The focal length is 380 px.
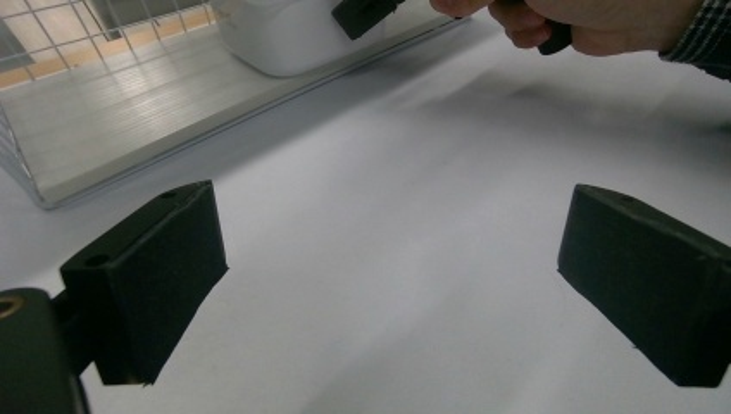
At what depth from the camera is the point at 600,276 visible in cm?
8.4

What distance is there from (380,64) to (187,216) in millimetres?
277

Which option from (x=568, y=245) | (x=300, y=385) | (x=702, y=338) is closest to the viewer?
(x=702, y=338)

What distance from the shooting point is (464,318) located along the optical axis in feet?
0.526

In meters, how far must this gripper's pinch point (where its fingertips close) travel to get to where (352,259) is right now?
0.078

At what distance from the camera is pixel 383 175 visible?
22.6 centimetres

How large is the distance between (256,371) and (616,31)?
0.913 feet

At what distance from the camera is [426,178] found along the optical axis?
0.222 metres

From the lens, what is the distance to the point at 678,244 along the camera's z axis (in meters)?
0.066

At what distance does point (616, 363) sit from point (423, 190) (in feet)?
0.390

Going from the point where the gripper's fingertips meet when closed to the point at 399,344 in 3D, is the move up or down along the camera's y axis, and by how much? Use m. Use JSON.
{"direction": "down", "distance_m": 0.054}

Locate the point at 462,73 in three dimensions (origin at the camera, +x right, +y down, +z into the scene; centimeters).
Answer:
(8.0, -11.0, 30.7)

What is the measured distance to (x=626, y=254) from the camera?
0.077 metres

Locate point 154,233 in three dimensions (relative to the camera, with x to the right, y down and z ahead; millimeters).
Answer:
(-40, 5, 71)

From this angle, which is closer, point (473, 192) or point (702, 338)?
point (702, 338)

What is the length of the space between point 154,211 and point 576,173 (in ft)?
0.729

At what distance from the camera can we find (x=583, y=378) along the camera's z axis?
141 mm

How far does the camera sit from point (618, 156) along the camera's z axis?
0.757 feet

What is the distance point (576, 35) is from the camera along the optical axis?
24.6 centimetres

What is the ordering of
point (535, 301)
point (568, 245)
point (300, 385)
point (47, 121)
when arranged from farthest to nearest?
point (47, 121) > point (535, 301) > point (300, 385) > point (568, 245)

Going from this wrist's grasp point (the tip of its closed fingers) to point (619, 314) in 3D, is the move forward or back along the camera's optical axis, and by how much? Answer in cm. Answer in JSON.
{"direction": "back", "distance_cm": 3.2}

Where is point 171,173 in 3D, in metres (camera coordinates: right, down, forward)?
(-0.122, -0.021, 0.234)

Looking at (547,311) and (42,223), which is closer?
(547,311)

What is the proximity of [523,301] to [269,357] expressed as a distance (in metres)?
0.111

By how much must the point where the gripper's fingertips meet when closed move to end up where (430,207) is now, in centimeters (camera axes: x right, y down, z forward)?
(2.5, -0.2, 9.4)

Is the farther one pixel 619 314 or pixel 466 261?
pixel 466 261

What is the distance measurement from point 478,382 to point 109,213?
0.211 meters
